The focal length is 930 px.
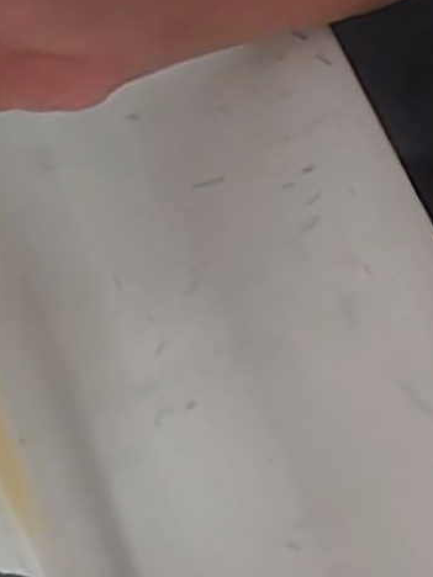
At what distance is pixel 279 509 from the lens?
0.302 meters

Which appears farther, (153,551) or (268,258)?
(268,258)

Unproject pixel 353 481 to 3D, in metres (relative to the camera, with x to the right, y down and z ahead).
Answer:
(0.045, 0.064, 0.305)

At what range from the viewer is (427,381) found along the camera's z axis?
316mm

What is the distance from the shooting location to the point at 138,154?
359 millimetres

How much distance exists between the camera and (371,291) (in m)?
0.330

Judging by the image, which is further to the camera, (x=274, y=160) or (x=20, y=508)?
(x=274, y=160)

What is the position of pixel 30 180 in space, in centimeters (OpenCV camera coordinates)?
(-7.0, -4.1, 35.3)

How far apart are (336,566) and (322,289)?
0.314ft

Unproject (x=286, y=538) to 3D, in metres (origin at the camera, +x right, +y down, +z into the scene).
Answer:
(0.023, 0.080, 0.298)

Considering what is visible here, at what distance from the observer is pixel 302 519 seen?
300mm

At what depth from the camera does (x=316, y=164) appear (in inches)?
13.86

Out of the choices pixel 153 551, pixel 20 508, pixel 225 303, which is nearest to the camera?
pixel 20 508

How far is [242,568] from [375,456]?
5.7 cm

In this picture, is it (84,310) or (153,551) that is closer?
(153,551)

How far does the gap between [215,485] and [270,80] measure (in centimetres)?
16.3

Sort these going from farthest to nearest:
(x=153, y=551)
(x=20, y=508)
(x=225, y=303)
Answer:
(x=225, y=303)
(x=153, y=551)
(x=20, y=508)

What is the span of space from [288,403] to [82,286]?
0.086 meters

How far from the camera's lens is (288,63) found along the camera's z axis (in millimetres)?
373

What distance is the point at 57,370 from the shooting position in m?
0.323

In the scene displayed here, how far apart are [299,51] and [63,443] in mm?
182

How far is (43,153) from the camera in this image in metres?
0.357
